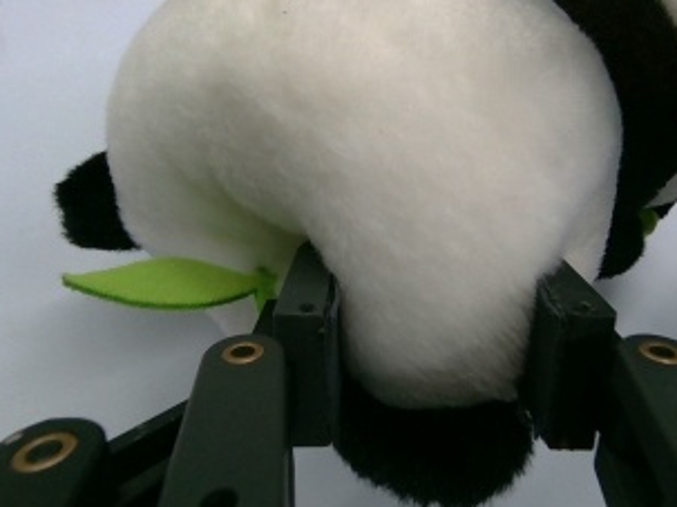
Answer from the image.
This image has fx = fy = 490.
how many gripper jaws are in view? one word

Two

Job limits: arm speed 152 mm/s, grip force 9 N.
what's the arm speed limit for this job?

152 mm/s

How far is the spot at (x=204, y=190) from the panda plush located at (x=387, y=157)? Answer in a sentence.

My estimate is 4.1 cm.

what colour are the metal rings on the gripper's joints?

The rings are a brass or copper colour.

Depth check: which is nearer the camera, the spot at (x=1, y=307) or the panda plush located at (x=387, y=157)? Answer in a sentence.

The nearer one is the panda plush located at (x=387, y=157).

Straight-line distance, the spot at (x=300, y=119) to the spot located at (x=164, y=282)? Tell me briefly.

approx 5.0 cm

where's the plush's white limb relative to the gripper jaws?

The white limb is between the two gripper jaws.

